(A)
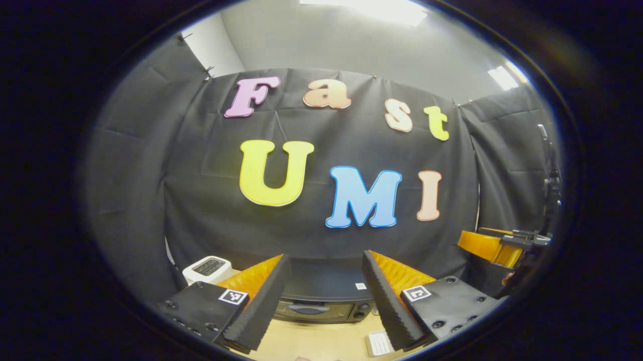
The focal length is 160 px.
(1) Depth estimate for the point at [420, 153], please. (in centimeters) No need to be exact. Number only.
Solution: 80
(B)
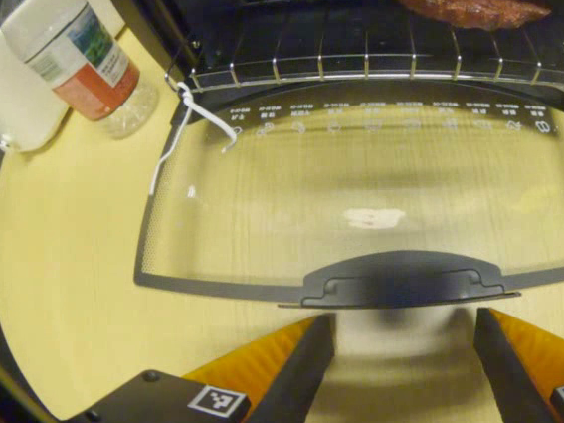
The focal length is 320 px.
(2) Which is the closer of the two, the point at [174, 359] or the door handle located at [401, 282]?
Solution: door handle located at [401, 282]
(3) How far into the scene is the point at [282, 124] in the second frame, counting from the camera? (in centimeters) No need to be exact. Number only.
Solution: 20
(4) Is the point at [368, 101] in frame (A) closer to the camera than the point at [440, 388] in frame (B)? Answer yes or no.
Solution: No
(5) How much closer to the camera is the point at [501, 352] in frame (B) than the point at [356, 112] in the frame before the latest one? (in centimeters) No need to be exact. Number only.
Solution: 69
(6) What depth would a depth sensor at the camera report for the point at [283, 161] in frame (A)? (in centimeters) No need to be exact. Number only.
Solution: 75
